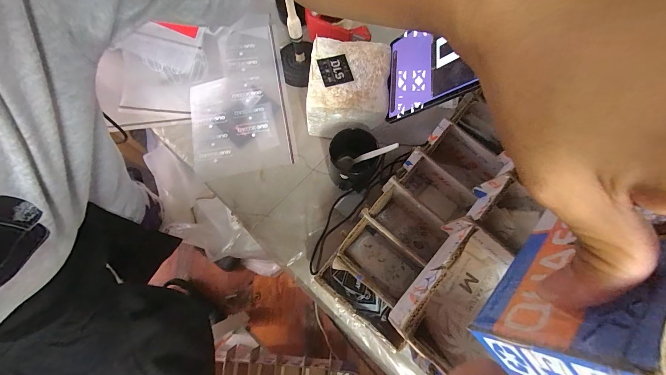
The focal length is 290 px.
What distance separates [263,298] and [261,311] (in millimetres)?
50

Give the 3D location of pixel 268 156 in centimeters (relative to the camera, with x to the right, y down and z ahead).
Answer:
(-12.6, -6.1, 55.8)

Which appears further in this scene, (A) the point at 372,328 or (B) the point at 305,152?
(B) the point at 305,152

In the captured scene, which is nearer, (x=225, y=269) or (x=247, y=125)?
(x=247, y=125)

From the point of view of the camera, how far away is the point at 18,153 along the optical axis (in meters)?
0.213

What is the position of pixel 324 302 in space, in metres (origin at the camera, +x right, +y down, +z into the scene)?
(-0.014, 0.195, 0.483)

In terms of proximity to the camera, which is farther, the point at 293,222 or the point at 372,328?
the point at 293,222

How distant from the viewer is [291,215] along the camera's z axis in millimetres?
519

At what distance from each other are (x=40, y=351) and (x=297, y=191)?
388 mm

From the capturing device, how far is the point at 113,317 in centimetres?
33.3

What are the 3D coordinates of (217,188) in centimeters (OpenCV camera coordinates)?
(-21.7, 0.1, 53.6)

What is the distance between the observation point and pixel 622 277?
0.305 ft

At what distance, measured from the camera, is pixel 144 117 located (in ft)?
1.891

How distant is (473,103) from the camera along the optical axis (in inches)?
16.38

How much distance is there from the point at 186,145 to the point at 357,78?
355 mm

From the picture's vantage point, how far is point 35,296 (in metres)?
0.350

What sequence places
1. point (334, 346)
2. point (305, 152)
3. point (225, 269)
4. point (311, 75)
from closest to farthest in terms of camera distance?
1. point (311, 75)
2. point (305, 152)
3. point (334, 346)
4. point (225, 269)

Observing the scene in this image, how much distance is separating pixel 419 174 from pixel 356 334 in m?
0.281

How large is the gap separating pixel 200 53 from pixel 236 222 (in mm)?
359

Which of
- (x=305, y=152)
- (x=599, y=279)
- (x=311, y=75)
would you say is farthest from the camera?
(x=305, y=152)

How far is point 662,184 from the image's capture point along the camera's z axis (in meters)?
0.066

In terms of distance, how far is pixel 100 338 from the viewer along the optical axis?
33.4 centimetres

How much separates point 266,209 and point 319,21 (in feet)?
1.307
